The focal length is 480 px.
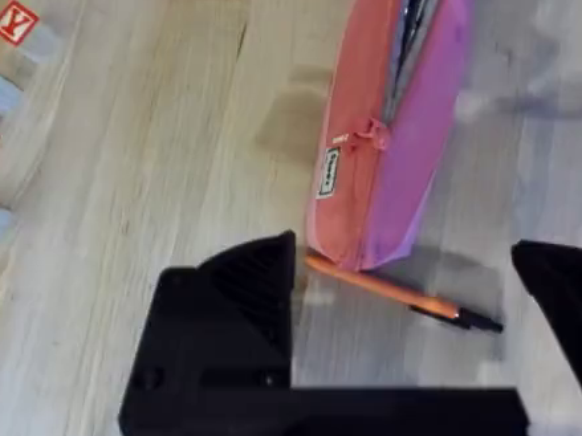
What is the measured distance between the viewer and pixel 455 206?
0.359 m

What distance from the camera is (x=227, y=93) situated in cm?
38.9

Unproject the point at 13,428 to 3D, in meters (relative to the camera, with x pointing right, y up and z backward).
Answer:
(-0.204, -0.155, -0.357)

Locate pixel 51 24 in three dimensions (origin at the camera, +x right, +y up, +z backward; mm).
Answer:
(-203, 164, -413)

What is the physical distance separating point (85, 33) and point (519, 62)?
353mm

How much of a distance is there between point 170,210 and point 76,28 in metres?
0.180

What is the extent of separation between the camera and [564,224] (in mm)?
350

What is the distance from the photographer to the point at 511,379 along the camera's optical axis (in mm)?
335

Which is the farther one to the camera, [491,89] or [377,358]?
[491,89]

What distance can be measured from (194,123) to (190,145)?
0.058 feet

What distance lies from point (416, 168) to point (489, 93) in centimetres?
11.2

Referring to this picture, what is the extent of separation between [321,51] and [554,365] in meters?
0.291

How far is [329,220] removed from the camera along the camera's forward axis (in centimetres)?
31.8

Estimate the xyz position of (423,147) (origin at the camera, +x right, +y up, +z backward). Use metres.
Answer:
(0.086, 0.045, -0.312)

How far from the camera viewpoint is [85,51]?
0.406 meters

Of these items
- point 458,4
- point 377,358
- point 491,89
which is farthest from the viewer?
point 491,89

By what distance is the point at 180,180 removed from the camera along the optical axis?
38.0 centimetres

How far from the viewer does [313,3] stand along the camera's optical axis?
15.65 inches

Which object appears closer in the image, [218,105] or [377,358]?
[377,358]

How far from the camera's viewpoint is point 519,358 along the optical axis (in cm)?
33.7

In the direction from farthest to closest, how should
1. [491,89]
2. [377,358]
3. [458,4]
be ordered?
[491,89]
[377,358]
[458,4]

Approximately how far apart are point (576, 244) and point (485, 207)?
6.8cm
